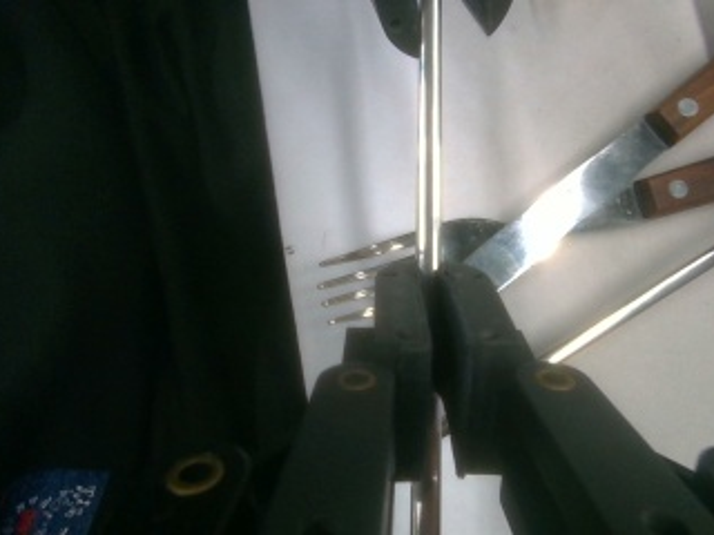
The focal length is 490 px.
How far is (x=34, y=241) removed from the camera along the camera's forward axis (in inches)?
7.84

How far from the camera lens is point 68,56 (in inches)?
8.56

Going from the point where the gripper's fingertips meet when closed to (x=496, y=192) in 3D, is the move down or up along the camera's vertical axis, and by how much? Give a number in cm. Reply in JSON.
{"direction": "up", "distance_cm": 3.1}

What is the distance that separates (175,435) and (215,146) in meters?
0.128

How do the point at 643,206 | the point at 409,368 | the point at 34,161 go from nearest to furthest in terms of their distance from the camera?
the point at 409,368, the point at 643,206, the point at 34,161

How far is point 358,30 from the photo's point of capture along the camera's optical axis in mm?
164

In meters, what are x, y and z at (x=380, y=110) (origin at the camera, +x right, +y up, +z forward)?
(0.008, 0.053, 0.162)

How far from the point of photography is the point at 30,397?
20.0 centimetres

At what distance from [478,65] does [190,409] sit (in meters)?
0.179

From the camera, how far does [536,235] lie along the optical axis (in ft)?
0.485

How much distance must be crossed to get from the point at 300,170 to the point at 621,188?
0.338ft

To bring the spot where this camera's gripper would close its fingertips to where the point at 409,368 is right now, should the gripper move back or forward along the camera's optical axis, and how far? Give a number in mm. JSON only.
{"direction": "back", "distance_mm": 40}

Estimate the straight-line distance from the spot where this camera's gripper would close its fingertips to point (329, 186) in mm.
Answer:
64

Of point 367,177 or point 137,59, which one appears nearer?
point 367,177

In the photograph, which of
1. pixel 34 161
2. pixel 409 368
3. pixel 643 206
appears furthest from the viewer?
pixel 34 161

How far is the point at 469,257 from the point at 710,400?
0.091 m

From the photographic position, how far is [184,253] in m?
0.213

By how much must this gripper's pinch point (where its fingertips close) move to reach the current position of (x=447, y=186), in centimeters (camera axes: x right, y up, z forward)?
(1.4, 3.3, 4.7)

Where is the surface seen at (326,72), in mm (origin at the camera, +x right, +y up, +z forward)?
(-10, 66, 164)

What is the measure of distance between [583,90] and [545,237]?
0.054 m

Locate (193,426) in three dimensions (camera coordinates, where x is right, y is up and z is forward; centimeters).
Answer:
(-7.1, -6.9, 21.4)

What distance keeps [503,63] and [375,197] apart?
6.3cm

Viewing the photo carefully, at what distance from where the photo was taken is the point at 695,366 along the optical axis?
5.89 inches

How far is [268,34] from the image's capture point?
6.53 inches

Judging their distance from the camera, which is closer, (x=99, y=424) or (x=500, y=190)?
(x=500, y=190)

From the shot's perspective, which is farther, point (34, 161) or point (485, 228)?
point (34, 161)

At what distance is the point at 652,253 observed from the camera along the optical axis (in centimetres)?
15.3
